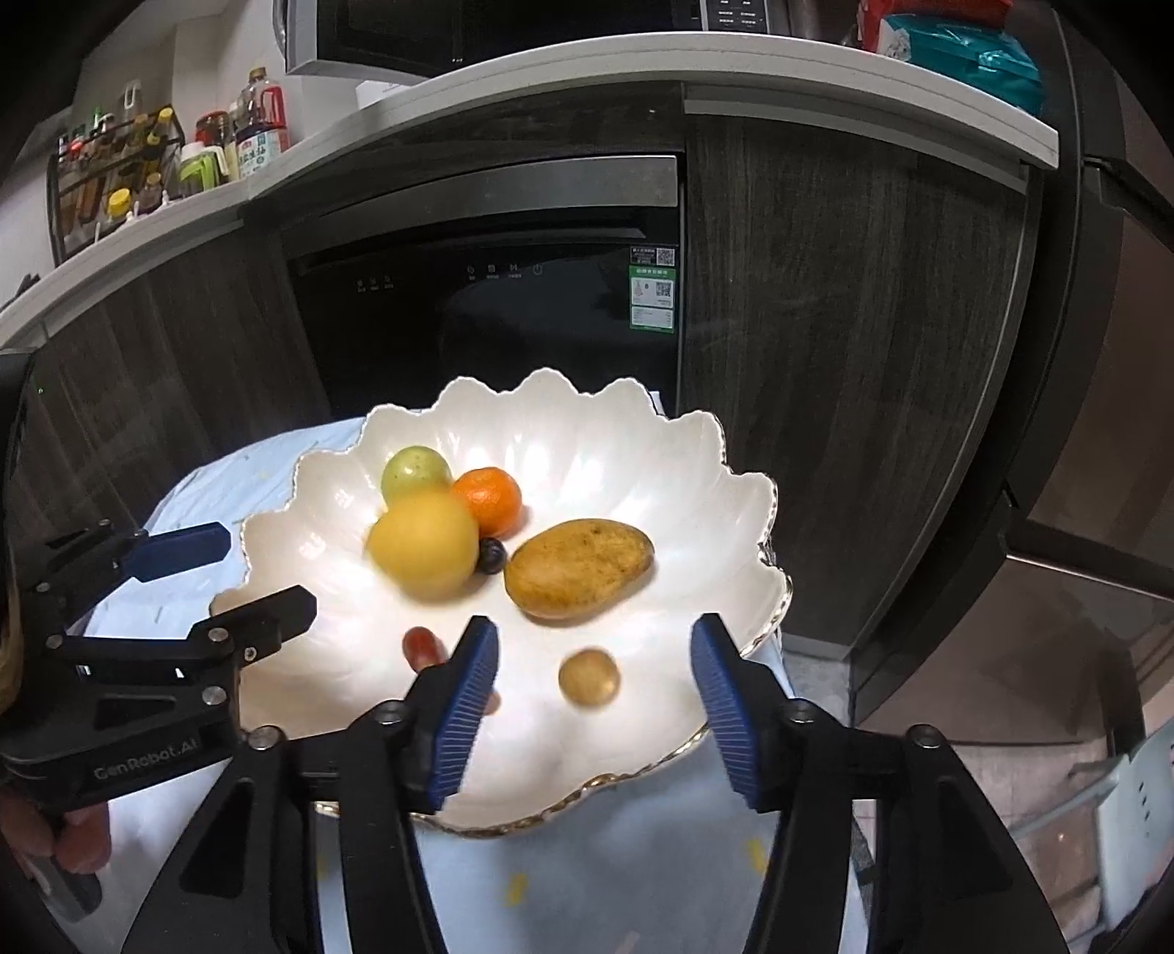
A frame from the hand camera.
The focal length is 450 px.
**Would the small brown fruit go between two walls 50 mm apart? (Y/N)**
Y

**Report the point-to-point distance between the blueberry at column 492, row 555 and the white scalloped bowl at column 632, row 456. No need to be exact.**
103 mm

**Distance from the tangerine at column 489, row 500 to the mango at column 580, row 566? No need to be exact.**
78 mm

**Compare the depth of the small brown fruit and the blueberry; which is closer to the camera?**
the small brown fruit

**which one is more distant the white scalloped bowl or the big yellow citrus**
the white scalloped bowl

